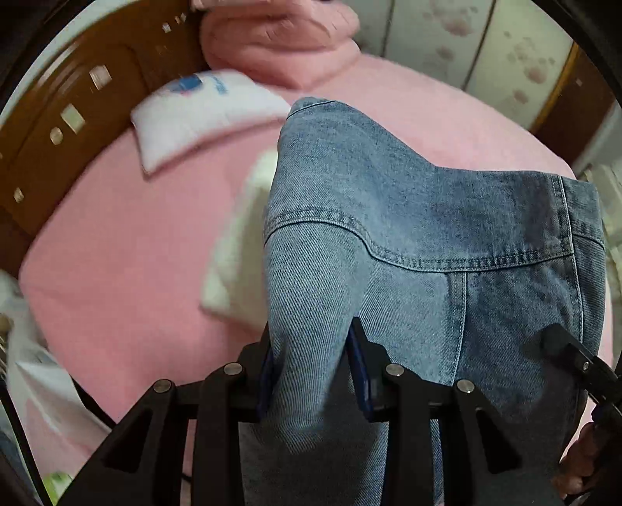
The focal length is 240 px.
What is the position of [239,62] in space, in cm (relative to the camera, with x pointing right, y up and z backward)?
(-25.3, 68.3, -58.2)

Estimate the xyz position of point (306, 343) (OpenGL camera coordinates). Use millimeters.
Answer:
(-2, -33, -91)

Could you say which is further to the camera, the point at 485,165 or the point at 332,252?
the point at 485,165

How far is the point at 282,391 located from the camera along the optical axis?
85 millimetres

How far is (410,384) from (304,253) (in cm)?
6.8

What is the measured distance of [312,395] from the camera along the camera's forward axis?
0.087 m

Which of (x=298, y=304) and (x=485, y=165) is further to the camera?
(x=485, y=165)

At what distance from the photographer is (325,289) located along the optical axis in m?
0.101

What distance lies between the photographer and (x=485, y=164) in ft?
1.536

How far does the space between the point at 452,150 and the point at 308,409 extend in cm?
61.4

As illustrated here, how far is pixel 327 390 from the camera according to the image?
0.092m

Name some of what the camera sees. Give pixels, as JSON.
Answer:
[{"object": "pink bed", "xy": [128, 249]}, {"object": "brown wooden headboard", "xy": [78, 129]}, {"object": "folded cream cloth", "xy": [237, 249]}, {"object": "folded blue denim garment", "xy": [408, 241]}, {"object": "white pillow", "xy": [202, 113]}]

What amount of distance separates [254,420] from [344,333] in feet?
0.180

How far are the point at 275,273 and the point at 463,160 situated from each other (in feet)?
1.872

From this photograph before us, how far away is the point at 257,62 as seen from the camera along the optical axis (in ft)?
1.933

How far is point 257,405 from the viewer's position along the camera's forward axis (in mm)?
63

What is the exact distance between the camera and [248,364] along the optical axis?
81 mm

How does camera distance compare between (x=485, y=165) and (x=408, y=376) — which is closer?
(x=408, y=376)
